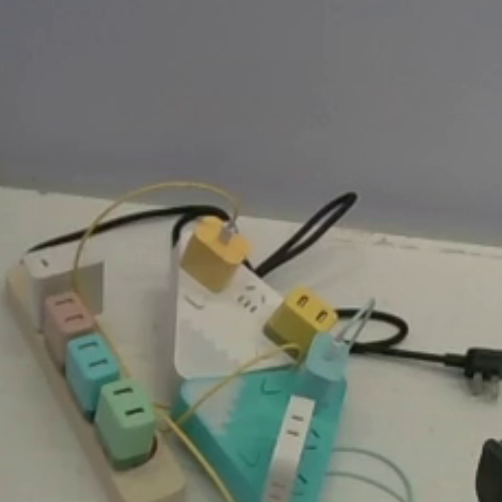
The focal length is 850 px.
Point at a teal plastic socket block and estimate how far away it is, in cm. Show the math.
Position in the image: (125, 420)
Edges: (124, 380), (124, 468)
Apparent size = 468 - 380 = 88 px
Physical size: about 5.7 cm
Distance = focal length * physical size / apparent size = 850 * 5.7 / 88 = 55.1 cm
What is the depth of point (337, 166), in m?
0.823
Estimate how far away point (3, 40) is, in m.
0.741
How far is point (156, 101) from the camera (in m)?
0.777
